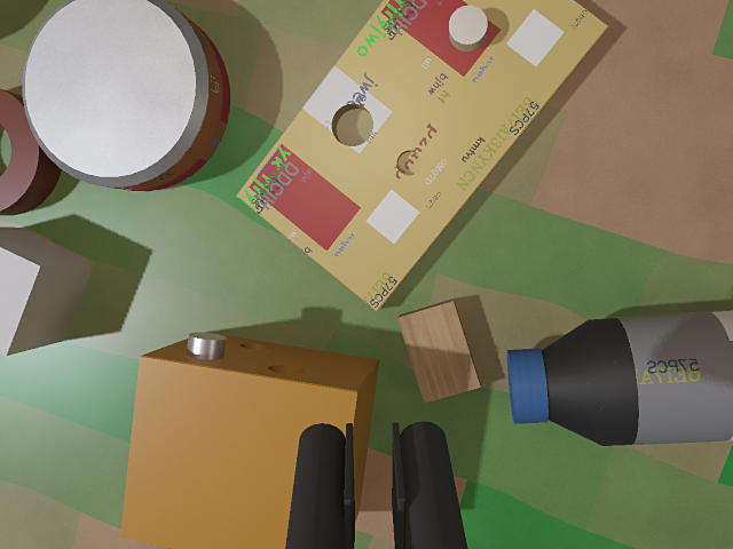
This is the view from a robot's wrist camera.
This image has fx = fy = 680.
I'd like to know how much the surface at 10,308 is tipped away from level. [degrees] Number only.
0

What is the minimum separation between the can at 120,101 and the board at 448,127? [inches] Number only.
0.9

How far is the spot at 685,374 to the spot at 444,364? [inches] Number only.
3.7

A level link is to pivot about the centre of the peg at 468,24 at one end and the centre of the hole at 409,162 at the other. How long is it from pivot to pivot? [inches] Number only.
2.3

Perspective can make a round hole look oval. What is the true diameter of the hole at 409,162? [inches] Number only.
0.4

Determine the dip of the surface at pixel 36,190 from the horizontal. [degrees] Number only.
90

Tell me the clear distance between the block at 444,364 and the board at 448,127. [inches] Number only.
0.3

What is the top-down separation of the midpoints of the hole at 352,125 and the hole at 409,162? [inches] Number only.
1.2

